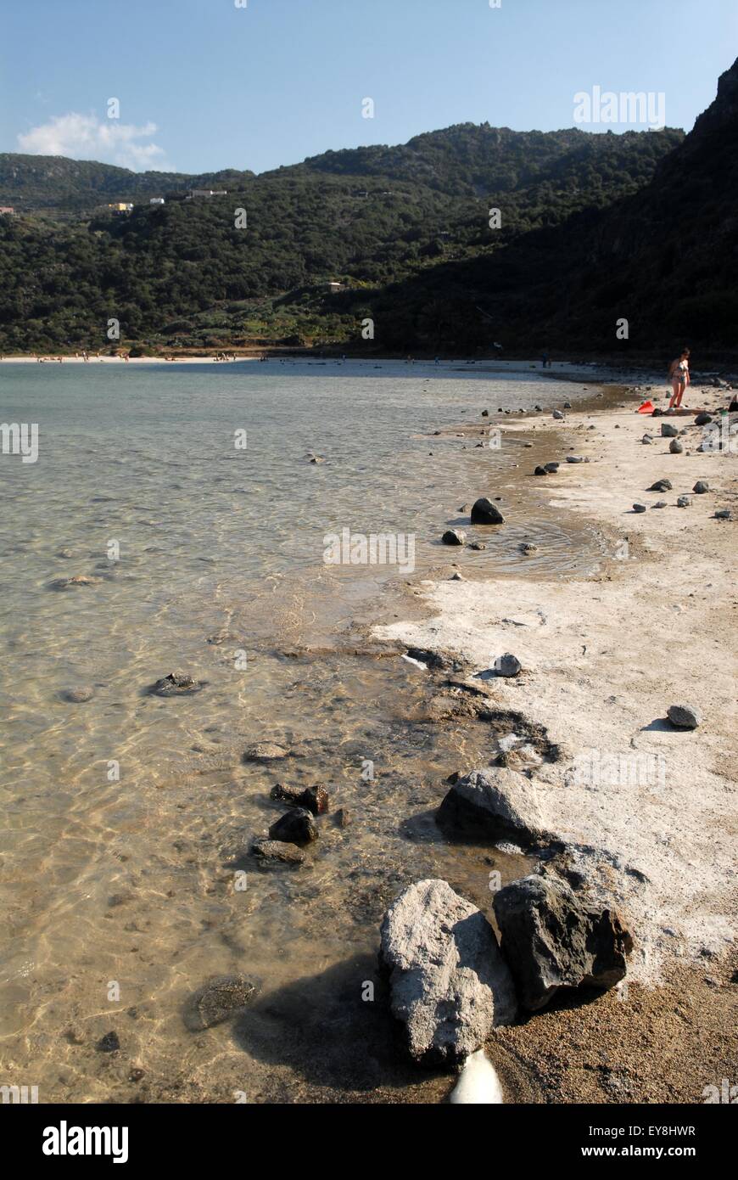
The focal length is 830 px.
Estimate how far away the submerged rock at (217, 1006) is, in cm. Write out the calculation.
Edges: (188, 1028), (256, 982)
Physical size ≈ 35.6 cm
Size in the image = √((256 − 188)² + (1028 − 982)²) = 82 px
Depth = focal length × physical size ÷ size in the image = 830 × 35.6 ÷ 82 = 360.3 cm
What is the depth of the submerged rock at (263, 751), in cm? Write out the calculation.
Edges: (243, 753), (289, 753)
Physical size ≈ 31.2 cm
Size in the image = 289 − 243 = 46 px
Depth = focal length × physical size ÷ size in the image = 830 × 31.2 ÷ 46 = 563.0 cm
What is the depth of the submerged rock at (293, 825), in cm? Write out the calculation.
Edges: (268, 830), (318, 830)
Physical size ≈ 27.6 cm
Size in the image = 318 − 268 = 50 px
Depth = focal length × physical size ÷ size in the image = 830 × 27.6 ÷ 50 = 458.2 cm
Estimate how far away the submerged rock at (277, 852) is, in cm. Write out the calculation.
Edges: (250, 849), (305, 855)
Physical size ≈ 30.2 cm
Size in the image = √((305 − 250)² + (855 − 849)²) = 55 px
Depth = focal length × physical size ÷ size in the image = 830 × 30.2 ÷ 55 = 455.7 cm
